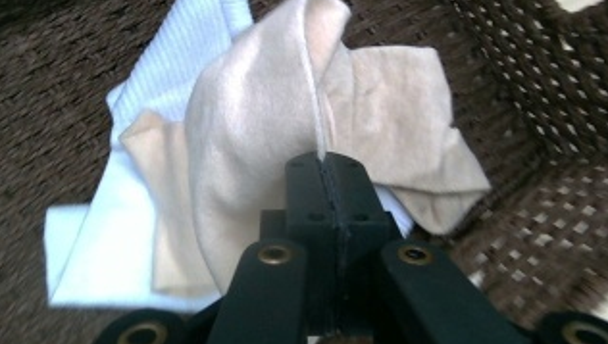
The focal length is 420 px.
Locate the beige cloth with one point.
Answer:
(258, 123)

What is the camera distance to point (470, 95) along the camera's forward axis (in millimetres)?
289

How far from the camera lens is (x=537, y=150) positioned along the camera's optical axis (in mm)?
301

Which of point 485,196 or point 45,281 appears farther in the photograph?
point 485,196

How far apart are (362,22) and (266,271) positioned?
23.4 centimetres

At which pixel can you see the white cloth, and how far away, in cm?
(160, 95), 20.4 cm

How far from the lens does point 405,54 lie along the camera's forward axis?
241 millimetres

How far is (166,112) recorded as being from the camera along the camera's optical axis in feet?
0.68

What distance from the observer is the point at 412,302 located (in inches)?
2.43

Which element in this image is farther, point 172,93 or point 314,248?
point 172,93

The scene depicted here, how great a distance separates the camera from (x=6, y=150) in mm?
198

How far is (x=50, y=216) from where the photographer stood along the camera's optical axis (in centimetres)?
19.4

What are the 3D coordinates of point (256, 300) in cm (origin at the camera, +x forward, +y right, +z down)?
(6.1, -0.7, 1.9)

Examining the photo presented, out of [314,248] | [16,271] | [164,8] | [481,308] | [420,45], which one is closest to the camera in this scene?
[481,308]

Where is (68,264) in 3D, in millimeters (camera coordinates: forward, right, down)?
(192, -112, 44)

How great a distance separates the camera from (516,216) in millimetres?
244

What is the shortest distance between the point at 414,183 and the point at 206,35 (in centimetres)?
13.9

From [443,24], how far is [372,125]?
0.10 m
